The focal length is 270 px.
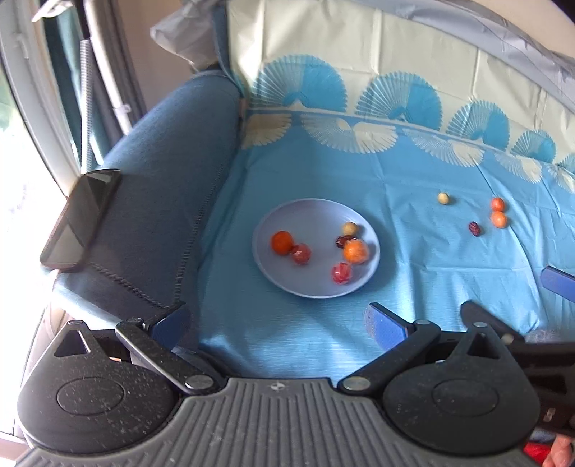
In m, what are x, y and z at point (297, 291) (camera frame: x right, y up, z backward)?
(0.024, -0.072, -0.369)

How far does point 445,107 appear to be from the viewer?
0.599 meters

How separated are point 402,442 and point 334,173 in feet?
1.822

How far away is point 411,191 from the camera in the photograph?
51.3 cm

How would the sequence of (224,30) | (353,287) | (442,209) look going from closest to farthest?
(353,287) < (442,209) < (224,30)

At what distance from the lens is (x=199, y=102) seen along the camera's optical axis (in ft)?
1.647

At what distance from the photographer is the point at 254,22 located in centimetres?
52.0

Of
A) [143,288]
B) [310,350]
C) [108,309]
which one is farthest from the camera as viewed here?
[310,350]

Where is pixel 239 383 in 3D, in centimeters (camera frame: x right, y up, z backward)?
(-1.0, -3.6, -6.0)

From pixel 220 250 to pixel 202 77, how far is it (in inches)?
19.66

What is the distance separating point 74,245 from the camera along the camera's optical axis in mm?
234

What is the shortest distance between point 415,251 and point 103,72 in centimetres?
90.4

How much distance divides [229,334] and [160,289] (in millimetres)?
109

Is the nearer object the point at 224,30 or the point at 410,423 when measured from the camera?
the point at 410,423

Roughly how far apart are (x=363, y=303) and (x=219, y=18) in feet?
2.444

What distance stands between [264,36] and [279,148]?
312 millimetres

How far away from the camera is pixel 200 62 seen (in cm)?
62.4

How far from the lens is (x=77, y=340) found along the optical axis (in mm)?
75

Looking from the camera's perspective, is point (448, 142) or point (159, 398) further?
point (448, 142)

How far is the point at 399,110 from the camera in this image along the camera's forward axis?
63.4 cm

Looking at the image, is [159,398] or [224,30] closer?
[159,398]

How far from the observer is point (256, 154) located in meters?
0.599

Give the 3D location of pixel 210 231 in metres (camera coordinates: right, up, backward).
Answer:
(-0.119, 0.015, -0.447)
